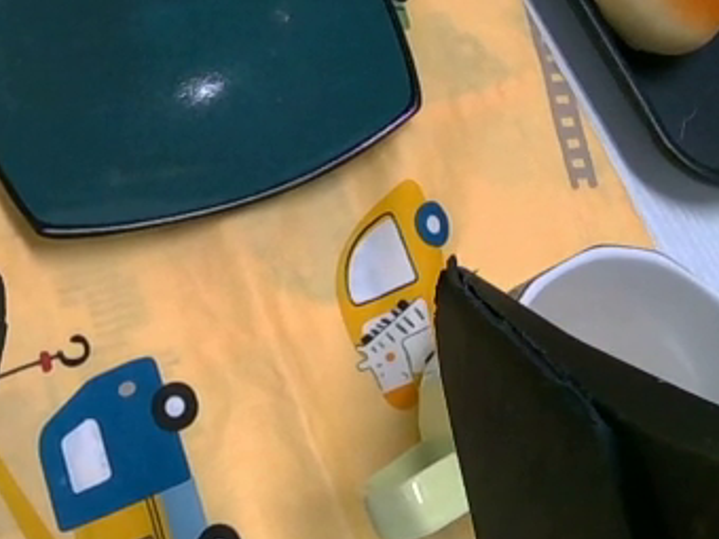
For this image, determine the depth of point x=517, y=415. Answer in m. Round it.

I'd say 0.11 m.

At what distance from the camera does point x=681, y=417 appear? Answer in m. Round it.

Point x=681, y=417 sits about 0.09 m away.

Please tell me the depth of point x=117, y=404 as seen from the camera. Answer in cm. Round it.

Close to 31 cm.

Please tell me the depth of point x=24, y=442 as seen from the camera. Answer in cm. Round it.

Around 30 cm.

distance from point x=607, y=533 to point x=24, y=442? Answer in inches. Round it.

It comes to 10 in.

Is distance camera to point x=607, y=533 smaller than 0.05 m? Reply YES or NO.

NO.

